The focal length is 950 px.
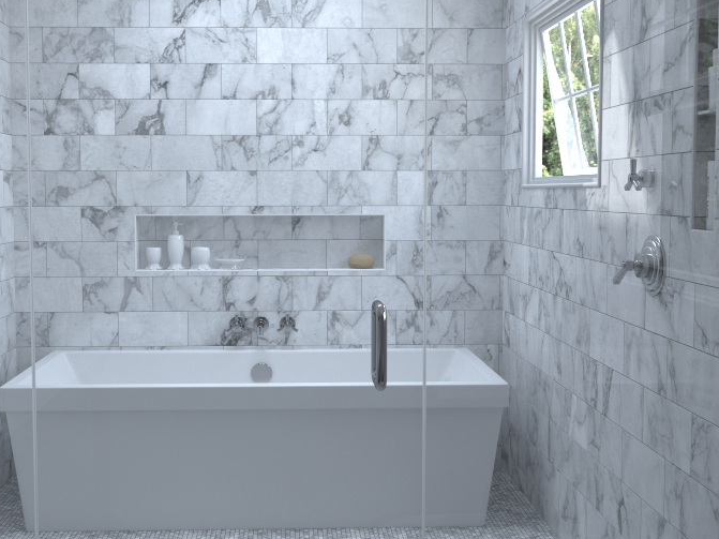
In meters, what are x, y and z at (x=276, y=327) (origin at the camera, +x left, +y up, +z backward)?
(0.52, -0.36, -5.94)

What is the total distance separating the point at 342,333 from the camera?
5993 millimetres

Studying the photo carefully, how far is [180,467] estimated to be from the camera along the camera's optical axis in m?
4.94

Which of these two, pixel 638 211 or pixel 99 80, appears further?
pixel 99 80

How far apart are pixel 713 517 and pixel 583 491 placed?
761 millimetres

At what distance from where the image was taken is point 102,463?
4957mm

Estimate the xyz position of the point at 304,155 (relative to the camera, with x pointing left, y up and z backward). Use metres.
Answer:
(0.37, 0.76, -6.37)

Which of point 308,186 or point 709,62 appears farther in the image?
point 308,186

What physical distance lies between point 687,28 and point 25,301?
14.1 ft

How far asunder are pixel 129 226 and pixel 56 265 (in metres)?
0.52

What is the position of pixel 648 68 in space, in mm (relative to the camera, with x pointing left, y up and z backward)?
(-1662, 1160, -5527)

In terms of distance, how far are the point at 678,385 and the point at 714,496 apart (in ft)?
1.81

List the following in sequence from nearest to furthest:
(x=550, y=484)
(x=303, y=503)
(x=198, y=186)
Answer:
(x=303, y=503), (x=550, y=484), (x=198, y=186)

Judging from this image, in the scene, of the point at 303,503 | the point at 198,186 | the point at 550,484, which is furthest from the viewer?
the point at 198,186

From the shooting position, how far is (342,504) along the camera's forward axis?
500 centimetres

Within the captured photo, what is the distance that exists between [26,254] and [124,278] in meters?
0.68

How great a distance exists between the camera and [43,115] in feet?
20.9

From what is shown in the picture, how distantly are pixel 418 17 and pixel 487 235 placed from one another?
5.56ft

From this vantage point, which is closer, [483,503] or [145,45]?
[483,503]

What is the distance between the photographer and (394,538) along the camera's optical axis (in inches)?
194

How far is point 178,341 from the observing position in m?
5.87

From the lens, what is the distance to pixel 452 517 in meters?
5.14

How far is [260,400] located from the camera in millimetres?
5042
